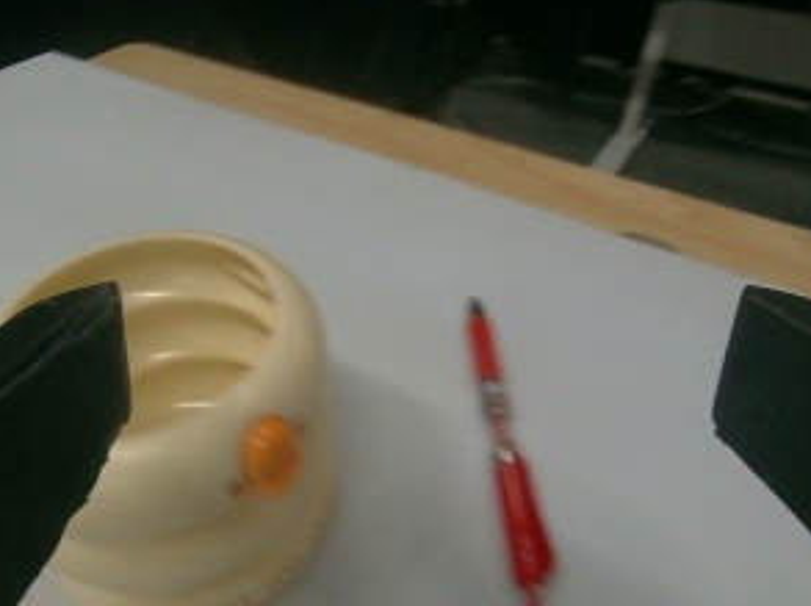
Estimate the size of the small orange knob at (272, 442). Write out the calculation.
Real span ≈ 1.9 cm
Edge pixels: (266, 492), (276, 415)
Span in pixels = √((276 - 266)² + (492 - 415)²) = 78 px
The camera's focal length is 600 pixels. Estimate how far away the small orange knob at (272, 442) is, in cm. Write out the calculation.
Depth = focal length · real span / span in pixels = 600 · 1.9 / 78 = 14.6 cm
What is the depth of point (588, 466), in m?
0.243
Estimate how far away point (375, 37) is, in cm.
153.7
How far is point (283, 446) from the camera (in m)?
0.149
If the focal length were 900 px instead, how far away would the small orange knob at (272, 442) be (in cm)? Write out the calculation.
Depth = focal length · real span / span in pixels = 900 · 1.9 / 78 = 21.9 cm
